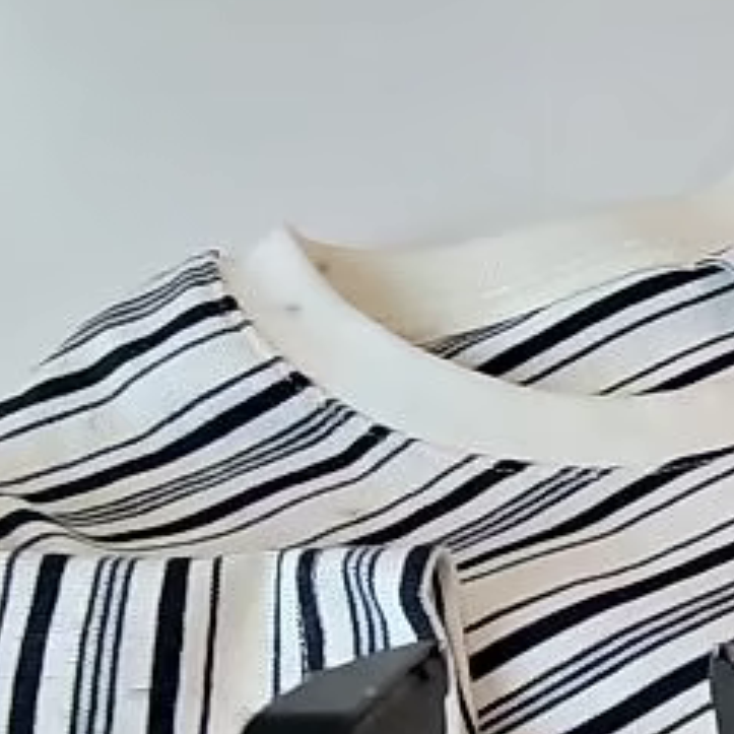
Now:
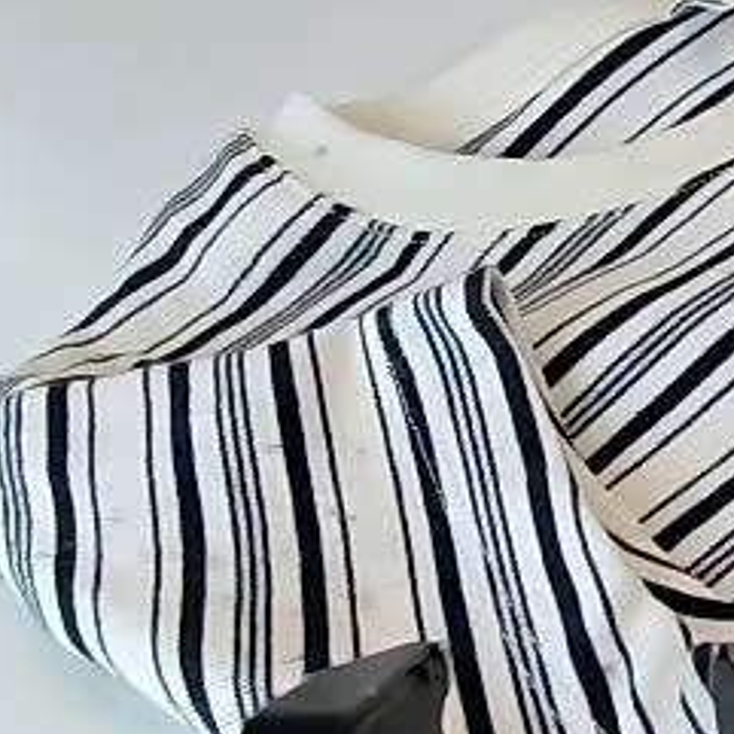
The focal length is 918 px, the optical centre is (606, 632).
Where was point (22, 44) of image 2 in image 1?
[0, 34]
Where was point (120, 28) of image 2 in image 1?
[112, 54]
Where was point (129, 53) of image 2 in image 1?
[114, 88]
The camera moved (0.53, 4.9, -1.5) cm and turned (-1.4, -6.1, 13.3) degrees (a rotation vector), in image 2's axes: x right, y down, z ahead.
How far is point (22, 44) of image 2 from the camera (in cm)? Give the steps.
In image 1: (0, 34)
Lens distortion: small
With the camera's turn undone = (0, 34) rotated by (1.4, 6.1, -13.3) degrees = (10, 181)
Shift in y = 181 − 44 = 137 px
Pixels from centre = 181 − 632 = -451 px
Depth = (focal length × move down − pixels from centre × move ahead) / shift = (918 × 4.9 − (-451) × (-1.5)) / 137 = (4498.2 − 676.5) / 137 = 3821.7 / 137 = 27.9 cm
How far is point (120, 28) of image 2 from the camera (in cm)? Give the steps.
In image 1: (112, 54)
Lens distortion: small
With the camera's turn undone = (112, 54) rotated by (1.4, 6.1, -13.3) degrees = (111, 170)
Shift in y = 170 − 28 = 142 px
Pixels from centre = 170 − 632 = -462 px
Depth = (focal length × move down − pixels from centre × move ahead) / shift = (918 × 4.9 − (-462) × (-1.5)) / 142 = (4498.2 − 693) / 142 = 3805.2 / 142 = 26.8 cm
